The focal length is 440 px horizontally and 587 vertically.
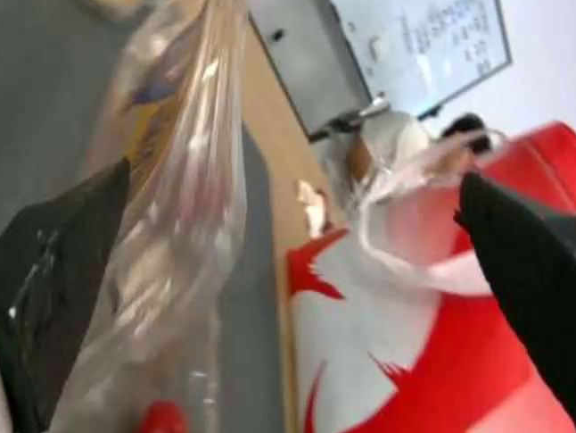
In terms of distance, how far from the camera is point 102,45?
0.29 m

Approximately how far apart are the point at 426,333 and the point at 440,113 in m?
3.20

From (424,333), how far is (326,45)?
329.1 centimetres

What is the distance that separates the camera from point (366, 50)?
3.19 metres

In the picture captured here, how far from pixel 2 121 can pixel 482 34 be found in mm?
3378

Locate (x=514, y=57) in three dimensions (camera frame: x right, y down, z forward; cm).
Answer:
(154.8, -81.8, 300.1)

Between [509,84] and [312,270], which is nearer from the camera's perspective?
[312,270]

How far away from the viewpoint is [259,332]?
39.0 cm

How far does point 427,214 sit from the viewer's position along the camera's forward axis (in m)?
0.34

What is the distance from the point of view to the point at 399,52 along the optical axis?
3.22m

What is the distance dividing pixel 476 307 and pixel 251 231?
22.1cm

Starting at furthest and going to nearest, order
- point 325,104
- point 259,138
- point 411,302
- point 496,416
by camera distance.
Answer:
1. point 325,104
2. point 259,138
3. point 411,302
4. point 496,416

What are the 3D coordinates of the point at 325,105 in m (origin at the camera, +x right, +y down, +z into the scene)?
(0.323, -0.720, 3.723)

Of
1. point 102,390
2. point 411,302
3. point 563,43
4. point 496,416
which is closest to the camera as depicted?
point 102,390

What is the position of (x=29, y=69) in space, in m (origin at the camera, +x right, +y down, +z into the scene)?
(-0.140, -0.060, 0.222)

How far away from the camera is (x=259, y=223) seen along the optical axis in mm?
476

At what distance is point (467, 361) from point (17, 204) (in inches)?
10.93

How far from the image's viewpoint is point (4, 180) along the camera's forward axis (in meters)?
0.19

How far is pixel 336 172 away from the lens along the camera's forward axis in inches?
90.11

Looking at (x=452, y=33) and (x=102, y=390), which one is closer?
(x=102, y=390)

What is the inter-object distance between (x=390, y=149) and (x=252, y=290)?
72.83 inches

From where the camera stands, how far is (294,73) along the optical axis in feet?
11.64

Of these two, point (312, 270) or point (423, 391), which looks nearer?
point (423, 391)
